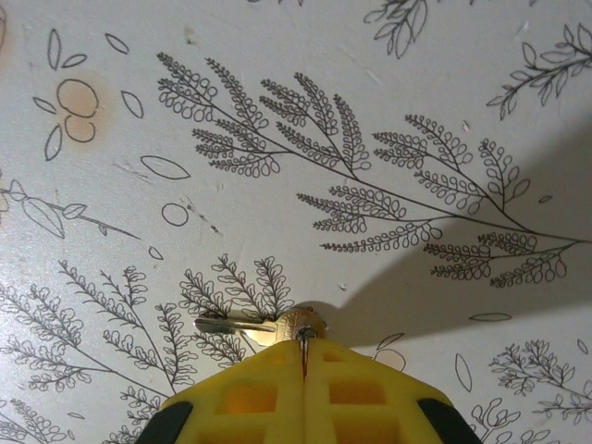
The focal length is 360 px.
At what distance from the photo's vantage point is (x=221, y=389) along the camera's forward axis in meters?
0.068

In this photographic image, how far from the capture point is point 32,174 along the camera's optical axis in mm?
83

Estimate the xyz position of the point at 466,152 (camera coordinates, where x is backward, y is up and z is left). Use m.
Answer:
(-0.081, 0.016, -0.038)

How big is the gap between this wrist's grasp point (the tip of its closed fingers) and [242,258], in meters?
0.031

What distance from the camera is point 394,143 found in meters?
0.080

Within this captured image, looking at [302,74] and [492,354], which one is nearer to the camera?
[302,74]

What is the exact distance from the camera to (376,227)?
86 mm

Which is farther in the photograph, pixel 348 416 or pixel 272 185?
pixel 272 185

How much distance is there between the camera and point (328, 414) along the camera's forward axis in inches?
2.35

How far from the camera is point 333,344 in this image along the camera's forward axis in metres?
0.086

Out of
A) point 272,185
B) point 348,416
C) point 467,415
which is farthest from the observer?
point 467,415

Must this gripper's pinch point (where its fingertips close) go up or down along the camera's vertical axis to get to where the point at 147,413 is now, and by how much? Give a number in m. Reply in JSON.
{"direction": "down", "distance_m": 0.021}

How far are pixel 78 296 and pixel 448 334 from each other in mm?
98

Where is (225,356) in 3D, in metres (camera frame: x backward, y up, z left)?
(-0.098, -0.037, 0.020)

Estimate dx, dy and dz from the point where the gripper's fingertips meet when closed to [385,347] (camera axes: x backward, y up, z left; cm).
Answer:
(-0.4, 0.2, -2.3)

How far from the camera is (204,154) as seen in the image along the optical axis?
0.081 m

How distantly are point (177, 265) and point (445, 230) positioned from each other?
6.6 cm

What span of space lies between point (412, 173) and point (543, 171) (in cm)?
3.0

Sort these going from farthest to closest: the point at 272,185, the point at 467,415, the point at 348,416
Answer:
the point at 467,415 → the point at 272,185 → the point at 348,416

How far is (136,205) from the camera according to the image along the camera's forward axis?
8.5 cm

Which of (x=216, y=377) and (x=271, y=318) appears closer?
(x=216, y=377)

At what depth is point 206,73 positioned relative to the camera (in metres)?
0.076

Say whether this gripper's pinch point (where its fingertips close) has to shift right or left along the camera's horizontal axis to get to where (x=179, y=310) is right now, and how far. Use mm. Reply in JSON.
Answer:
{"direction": "left", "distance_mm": 32}

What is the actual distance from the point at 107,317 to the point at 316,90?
0.256 ft

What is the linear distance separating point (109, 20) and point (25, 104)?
1.04 inches

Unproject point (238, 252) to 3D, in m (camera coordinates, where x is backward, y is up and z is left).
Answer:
(-0.089, -0.008, 0.015)

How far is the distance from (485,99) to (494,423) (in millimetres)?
92
